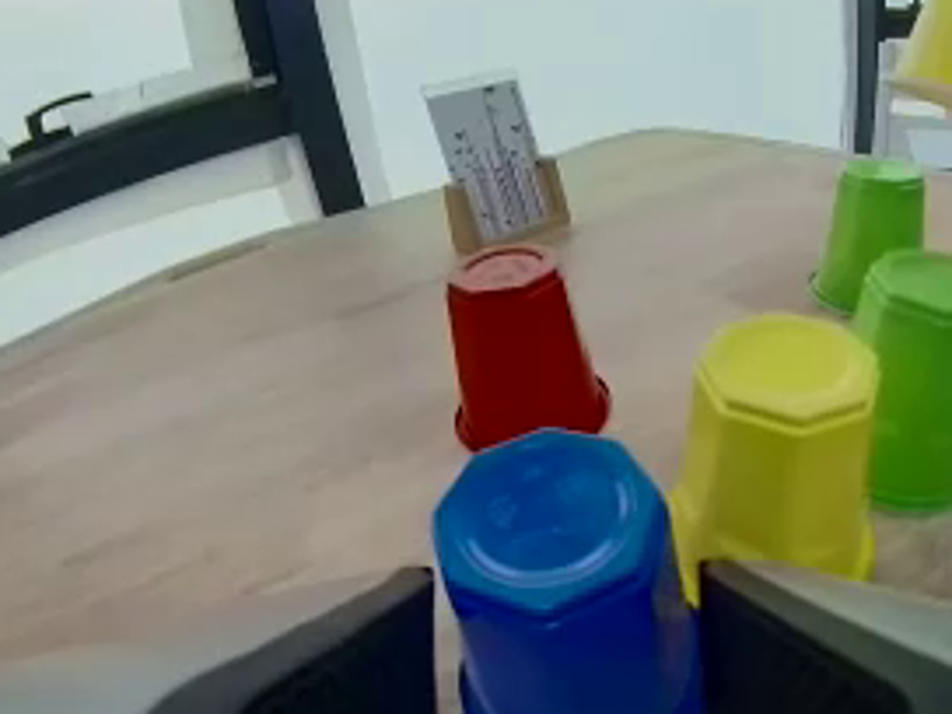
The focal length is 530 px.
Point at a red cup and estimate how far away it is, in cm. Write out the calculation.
Location: (519, 351)
Edge pixels: (455, 353), (580, 335)
Span in the image = sqrt((580 - 455)**2 + (353 - 335)**2) = 126 px
Actual span ~ 5.0 cm
Depth = focal length * actual span / span in the image = 530 * 5.0 / 126 = 21.0 cm
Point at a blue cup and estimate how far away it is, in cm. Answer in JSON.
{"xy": [582, 663], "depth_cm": 8.4}
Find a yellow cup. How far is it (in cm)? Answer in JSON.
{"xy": [775, 463], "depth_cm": 12.0}
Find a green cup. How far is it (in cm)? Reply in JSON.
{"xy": [932, 316], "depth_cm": 14.3}
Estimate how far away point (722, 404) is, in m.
0.125
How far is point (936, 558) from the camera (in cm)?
14.3
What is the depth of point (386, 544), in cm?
18.6
